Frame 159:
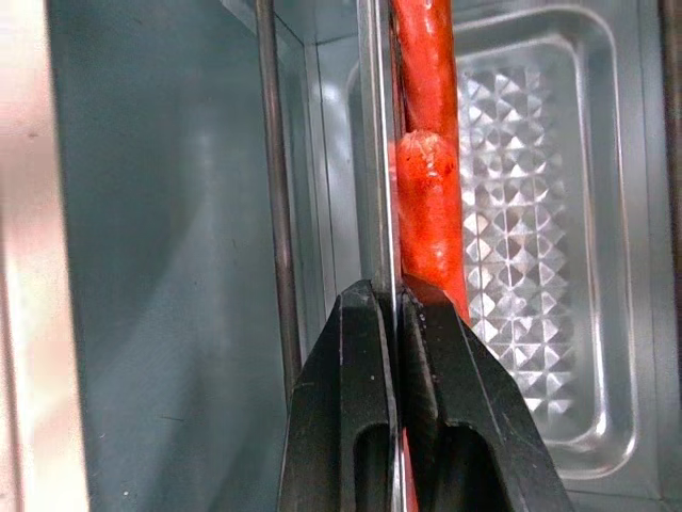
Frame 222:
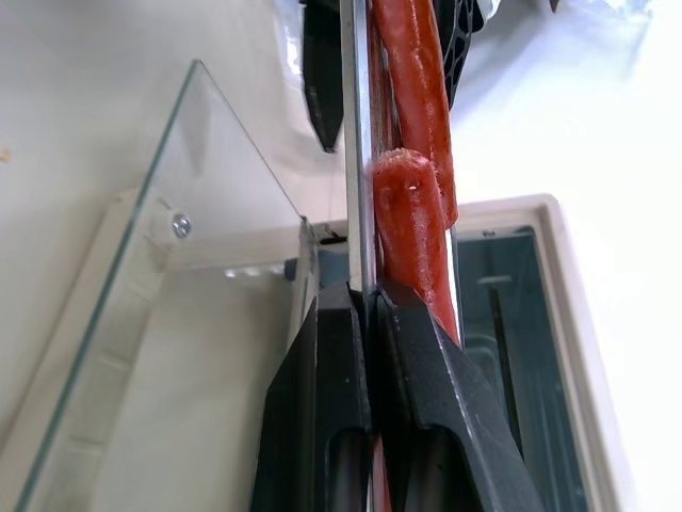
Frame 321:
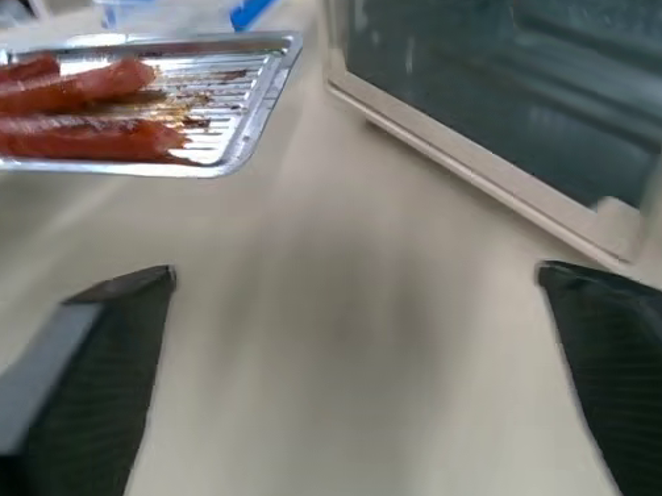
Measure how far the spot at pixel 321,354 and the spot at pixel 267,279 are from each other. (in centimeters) 6.3
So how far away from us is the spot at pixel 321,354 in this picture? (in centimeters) 25.4
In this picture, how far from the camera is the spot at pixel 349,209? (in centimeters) 33.9
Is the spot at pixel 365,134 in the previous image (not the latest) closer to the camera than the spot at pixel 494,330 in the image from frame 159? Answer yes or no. Yes
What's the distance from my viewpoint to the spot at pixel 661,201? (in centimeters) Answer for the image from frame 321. 22.0
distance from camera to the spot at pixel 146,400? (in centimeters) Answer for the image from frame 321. 8.7
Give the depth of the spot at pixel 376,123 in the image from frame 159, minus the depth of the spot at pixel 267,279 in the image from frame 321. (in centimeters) -20.9
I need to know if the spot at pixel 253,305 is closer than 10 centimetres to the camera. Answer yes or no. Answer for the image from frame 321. No
